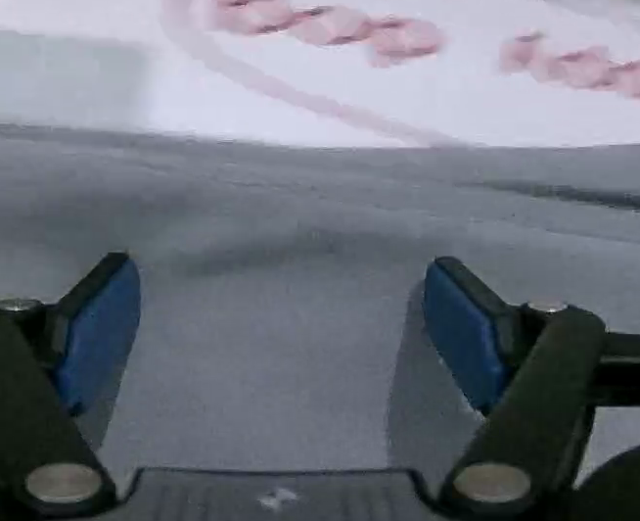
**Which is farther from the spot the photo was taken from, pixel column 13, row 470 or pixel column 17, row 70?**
pixel column 17, row 70

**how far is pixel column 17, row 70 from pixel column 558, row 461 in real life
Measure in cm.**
roughly 21.1 cm

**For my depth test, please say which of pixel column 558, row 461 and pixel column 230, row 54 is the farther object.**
pixel column 230, row 54

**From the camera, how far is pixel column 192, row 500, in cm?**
roughly 6.5 cm

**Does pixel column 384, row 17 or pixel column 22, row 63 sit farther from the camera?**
pixel column 384, row 17

